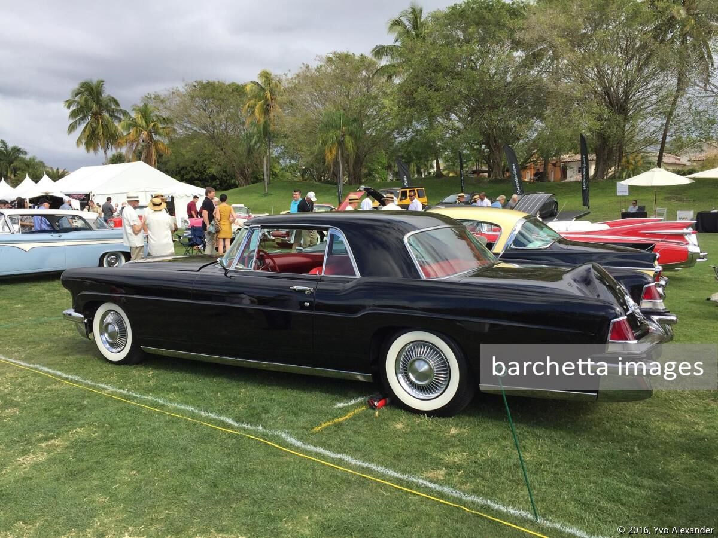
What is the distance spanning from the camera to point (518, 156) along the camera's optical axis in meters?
40.8

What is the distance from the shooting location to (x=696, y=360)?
512 centimetres

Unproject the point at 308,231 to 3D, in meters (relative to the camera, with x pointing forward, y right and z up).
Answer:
(4.81, -0.44, 0.33)

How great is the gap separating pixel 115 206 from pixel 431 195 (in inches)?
802

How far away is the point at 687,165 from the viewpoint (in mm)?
68688

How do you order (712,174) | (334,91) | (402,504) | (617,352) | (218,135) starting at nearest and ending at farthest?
(402,504)
(617,352)
(712,174)
(334,91)
(218,135)

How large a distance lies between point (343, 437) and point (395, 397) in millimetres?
567

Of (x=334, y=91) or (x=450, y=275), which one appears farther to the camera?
(x=334, y=91)

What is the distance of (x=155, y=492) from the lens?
303cm

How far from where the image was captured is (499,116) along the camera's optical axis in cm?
3431

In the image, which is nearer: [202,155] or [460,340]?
[460,340]

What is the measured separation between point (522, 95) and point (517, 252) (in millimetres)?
30322

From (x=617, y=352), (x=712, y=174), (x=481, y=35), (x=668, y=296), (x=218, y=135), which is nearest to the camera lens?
(x=617, y=352)

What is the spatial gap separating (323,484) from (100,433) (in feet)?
5.67

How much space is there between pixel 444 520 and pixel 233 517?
1.05m

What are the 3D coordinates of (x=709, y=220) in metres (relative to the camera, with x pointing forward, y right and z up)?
(18.81, 11.92, 1.64)

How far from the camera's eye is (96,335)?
17.8ft

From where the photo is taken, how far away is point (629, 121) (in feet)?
105

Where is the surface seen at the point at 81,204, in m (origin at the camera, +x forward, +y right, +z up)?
(29.48, -14.80, 3.43)

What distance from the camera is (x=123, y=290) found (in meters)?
5.10

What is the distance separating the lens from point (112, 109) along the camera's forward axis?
53688 mm

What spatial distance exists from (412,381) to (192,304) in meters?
2.02

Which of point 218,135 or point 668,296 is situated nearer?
point 668,296
